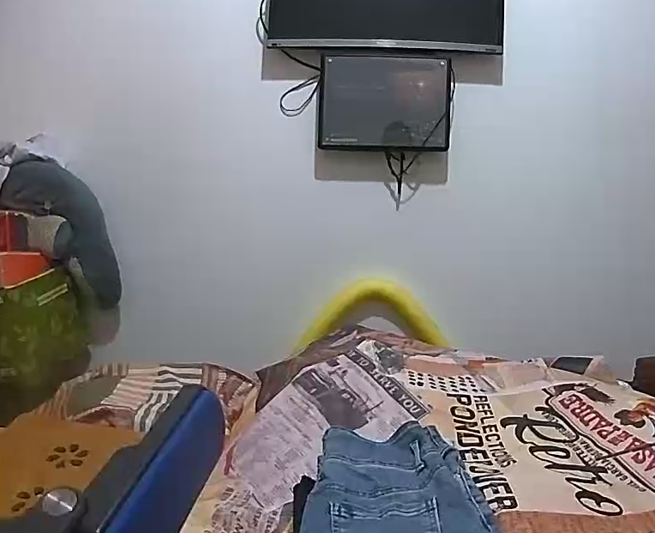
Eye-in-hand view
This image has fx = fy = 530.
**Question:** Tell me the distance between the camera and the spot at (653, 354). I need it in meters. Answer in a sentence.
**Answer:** From the viewpoint of this photo, the spot at (653, 354) is 1.72m away.

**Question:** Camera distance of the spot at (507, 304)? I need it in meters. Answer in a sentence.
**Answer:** From the viewpoint of this photo, the spot at (507, 304) is 1.70m away.

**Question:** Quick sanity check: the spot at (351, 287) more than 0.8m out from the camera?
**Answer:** Yes

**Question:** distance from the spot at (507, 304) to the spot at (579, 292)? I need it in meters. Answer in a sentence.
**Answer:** Going straight from the spot at (507, 304) to the spot at (579, 292) covers 0.27m.

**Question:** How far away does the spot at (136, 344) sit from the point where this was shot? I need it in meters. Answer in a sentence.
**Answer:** As far as I can tell, the spot at (136, 344) is 1.80m from the camera.

